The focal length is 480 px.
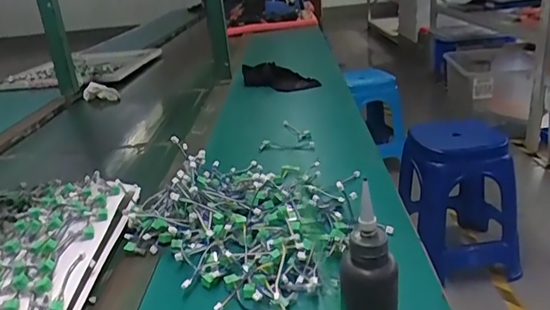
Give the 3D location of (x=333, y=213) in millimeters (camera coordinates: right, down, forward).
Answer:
(73, 73, 600)

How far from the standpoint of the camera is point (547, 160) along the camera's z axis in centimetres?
228.5

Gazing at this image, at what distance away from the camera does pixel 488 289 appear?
5.409ft

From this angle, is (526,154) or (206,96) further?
(526,154)

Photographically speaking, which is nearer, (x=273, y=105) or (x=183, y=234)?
(x=183, y=234)

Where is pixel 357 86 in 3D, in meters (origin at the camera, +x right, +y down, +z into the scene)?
(0.424, -0.348, 2.458)

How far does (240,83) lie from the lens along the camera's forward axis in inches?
53.40

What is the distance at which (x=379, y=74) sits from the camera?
7.944ft

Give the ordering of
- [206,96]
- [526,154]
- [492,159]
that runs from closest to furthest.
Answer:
[206,96], [492,159], [526,154]

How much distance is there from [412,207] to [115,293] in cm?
150.0

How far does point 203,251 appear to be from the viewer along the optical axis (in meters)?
0.552

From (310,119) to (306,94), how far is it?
0.061 metres

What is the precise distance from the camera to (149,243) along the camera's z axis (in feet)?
1.926

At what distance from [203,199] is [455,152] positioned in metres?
1.064

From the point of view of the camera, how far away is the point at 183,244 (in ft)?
1.878

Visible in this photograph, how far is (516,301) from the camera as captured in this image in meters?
1.518

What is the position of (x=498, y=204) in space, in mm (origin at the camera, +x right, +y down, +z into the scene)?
(762, 167, 1639)

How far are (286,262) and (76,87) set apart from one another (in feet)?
3.645

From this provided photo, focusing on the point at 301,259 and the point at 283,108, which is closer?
the point at 301,259

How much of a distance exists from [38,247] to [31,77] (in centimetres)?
122.2

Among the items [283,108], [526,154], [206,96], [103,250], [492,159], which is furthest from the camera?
[526,154]

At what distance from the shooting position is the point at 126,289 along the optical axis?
0.518 metres

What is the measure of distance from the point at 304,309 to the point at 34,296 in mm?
264
